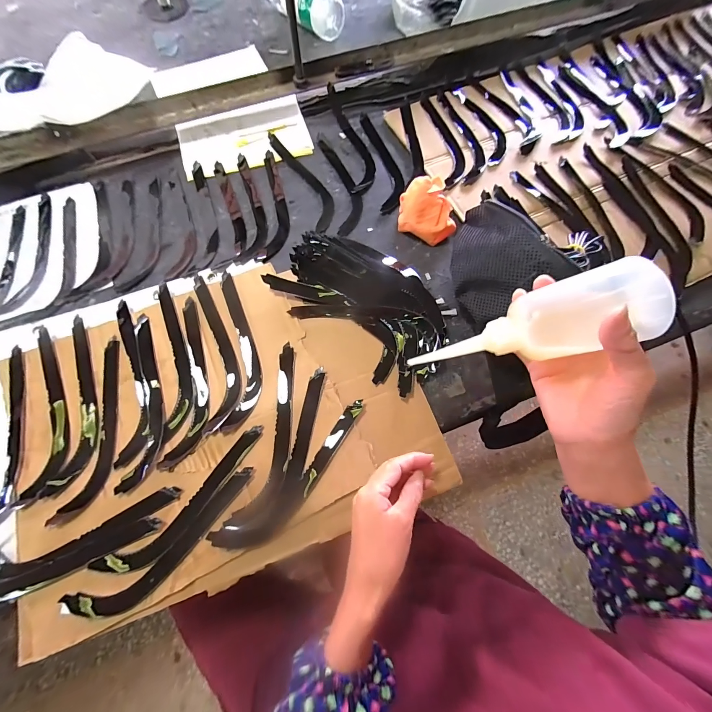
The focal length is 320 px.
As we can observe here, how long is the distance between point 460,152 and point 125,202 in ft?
1.793

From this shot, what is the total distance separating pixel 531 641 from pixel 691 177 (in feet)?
2.295

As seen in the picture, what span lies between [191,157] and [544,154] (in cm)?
58.4

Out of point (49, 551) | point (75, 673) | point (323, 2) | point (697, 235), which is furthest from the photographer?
point (75, 673)

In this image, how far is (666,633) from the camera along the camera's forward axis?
0.237m

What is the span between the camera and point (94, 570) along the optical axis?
0.336 metres

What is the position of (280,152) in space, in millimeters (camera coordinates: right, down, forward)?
(-128, -343, 534)

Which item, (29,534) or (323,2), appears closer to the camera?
(29,534)

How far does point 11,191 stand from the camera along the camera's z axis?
1.663 feet

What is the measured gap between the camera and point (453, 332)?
1.401 ft

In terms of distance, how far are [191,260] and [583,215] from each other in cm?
59.0

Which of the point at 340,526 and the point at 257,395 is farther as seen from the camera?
the point at 257,395

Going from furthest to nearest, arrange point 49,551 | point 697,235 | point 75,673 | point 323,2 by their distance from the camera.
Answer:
point 75,673 > point 323,2 > point 697,235 > point 49,551

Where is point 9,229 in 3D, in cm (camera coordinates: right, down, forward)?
(-54.6, -19.8, 49.8)

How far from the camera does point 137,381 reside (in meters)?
0.397

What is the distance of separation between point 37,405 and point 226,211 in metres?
0.361

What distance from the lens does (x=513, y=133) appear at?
53.5cm

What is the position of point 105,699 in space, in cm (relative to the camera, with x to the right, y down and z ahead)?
(-73.0, 100.2, 92.2)

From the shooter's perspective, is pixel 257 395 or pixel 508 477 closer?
pixel 257 395

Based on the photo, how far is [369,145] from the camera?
21.33 inches

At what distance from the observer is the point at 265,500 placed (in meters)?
0.356

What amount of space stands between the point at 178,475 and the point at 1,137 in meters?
0.561

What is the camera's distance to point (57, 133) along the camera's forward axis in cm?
48.1
